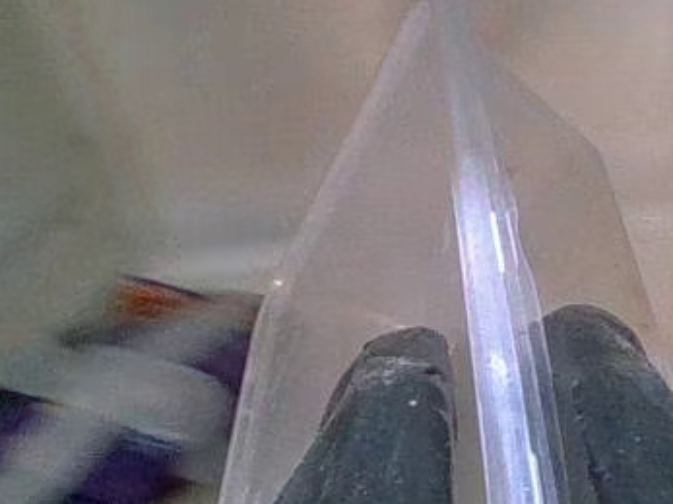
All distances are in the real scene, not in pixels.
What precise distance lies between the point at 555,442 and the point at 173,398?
0.262m

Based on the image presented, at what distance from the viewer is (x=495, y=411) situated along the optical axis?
0.268 ft

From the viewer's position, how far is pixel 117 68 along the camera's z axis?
466 mm

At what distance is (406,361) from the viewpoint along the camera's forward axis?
7.8cm

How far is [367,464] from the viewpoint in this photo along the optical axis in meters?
0.065

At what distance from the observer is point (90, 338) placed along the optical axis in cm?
37.6

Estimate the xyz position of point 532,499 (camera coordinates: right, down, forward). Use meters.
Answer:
(0.018, 0.023, 0.070)

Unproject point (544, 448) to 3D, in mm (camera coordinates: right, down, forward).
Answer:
(20, 19, 72)

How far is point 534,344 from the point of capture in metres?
0.086

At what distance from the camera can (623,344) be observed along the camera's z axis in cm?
8.0

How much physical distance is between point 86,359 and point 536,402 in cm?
30.9

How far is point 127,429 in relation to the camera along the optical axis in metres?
0.309

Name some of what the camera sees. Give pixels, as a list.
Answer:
- clear plastic shelf panel (447,235)
